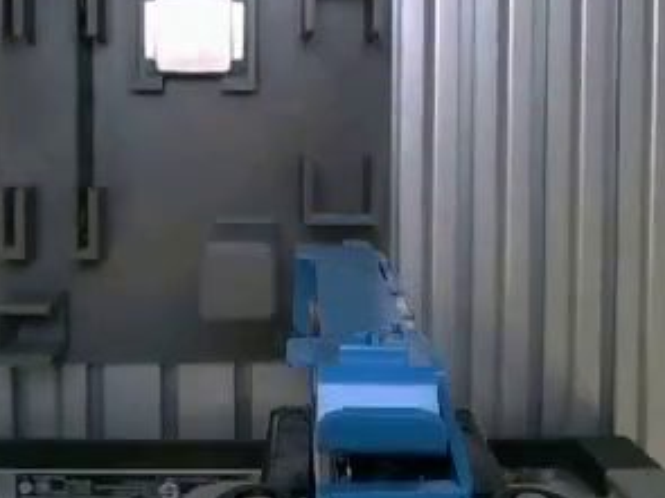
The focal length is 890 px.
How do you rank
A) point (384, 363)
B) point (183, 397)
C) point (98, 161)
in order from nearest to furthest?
1. point (384, 363)
2. point (98, 161)
3. point (183, 397)

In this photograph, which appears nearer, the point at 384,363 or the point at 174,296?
the point at 384,363

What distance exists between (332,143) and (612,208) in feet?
0.517

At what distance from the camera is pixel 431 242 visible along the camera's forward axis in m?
0.479

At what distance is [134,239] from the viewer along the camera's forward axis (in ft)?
1.502

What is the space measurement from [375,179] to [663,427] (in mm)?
211

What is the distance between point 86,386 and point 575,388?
263mm

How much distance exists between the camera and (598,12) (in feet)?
1.536

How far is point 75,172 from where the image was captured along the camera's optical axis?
44.3 cm

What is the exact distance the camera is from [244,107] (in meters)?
0.453

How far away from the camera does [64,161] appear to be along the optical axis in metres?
0.448

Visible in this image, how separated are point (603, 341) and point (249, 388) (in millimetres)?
194

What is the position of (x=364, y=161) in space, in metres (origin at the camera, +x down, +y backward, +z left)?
(-0.046, -0.461, -0.016)

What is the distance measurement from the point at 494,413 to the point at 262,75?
0.221 metres

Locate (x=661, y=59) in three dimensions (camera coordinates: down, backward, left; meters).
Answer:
(-0.102, -0.475, -0.177)

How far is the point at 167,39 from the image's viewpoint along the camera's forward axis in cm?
43.1

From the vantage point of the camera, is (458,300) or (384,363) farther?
(458,300)

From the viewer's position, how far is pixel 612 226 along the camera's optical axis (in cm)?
48.7

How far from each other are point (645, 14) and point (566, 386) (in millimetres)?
206

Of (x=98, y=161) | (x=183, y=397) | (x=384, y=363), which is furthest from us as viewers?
(x=183, y=397)

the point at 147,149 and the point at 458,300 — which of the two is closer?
the point at 147,149

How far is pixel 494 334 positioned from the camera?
48.9 centimetres

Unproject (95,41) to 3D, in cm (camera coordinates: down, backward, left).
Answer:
(-10.6, -44.1, 12.1)
